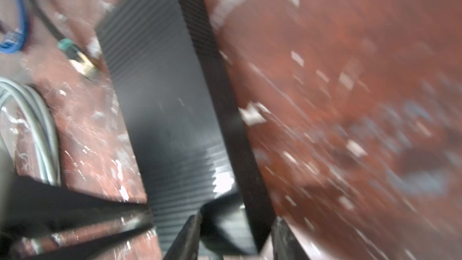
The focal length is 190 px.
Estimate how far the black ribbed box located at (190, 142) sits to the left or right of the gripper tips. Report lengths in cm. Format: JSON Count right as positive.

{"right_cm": -2.0}

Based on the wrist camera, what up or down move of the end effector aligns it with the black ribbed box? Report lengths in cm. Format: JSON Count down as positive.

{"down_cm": -3.3}

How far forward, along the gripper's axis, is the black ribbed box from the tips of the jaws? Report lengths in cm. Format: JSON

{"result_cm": 1.8}

